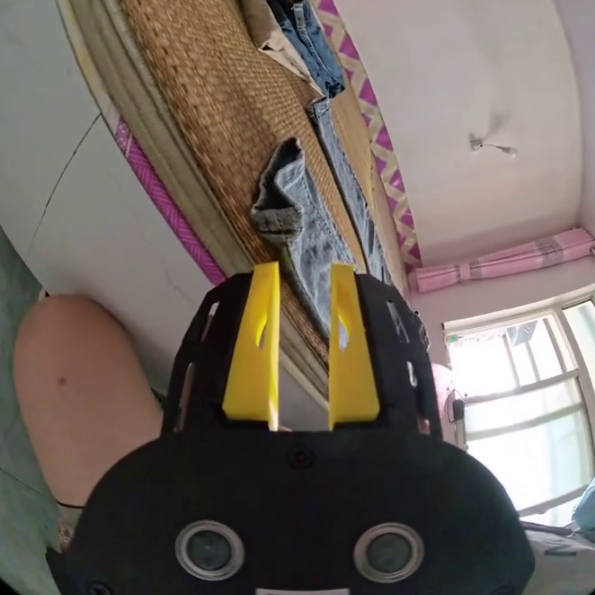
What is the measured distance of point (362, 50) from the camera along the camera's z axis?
1475 millimetres

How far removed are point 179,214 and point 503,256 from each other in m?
3.502

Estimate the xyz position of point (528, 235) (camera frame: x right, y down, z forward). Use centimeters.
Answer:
(305.8, -69.9, 243.7)

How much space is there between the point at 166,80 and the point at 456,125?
9.033ft

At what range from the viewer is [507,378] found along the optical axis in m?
2.098

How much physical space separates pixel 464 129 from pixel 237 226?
277.8cm

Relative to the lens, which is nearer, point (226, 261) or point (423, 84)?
point (226, 261)

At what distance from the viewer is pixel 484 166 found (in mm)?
2022

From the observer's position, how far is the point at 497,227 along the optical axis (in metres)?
2.507

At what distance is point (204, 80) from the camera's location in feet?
0.685

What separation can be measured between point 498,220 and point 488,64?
1.847 m

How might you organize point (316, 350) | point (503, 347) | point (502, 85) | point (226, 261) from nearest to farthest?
point (226, 261)
point (316, 350)
point (502, 85)
point (503, 347)

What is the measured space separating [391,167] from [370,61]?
3.605ft

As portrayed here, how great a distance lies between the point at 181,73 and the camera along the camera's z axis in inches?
6.91

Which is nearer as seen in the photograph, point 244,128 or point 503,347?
point 244,128

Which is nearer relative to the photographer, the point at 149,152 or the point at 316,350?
the point at 149,152

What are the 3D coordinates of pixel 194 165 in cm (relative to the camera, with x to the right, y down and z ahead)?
(-10.1, -12.3, 21.1)

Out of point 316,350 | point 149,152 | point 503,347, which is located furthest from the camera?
point 503,347

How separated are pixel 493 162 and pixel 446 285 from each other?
1590 mm

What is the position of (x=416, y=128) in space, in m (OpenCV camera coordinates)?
(1.171, -1.611, 1.942)

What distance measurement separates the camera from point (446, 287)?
290.7 cm

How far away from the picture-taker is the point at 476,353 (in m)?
2.439

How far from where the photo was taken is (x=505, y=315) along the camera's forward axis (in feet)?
7.864
